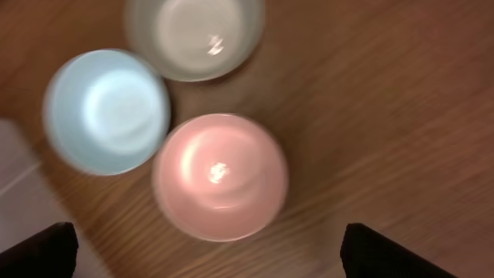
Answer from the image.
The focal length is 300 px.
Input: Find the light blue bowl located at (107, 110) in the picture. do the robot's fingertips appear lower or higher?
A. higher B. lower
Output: B.
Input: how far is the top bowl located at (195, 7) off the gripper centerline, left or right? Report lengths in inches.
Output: Left by 0.5 inches
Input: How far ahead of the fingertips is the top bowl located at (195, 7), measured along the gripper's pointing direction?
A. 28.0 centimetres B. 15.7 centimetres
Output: A.
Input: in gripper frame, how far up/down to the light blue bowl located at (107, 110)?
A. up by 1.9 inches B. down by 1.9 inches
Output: B.
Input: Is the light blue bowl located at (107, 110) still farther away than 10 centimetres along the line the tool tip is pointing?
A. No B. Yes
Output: B.
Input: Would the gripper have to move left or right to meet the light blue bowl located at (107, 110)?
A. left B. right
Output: A.
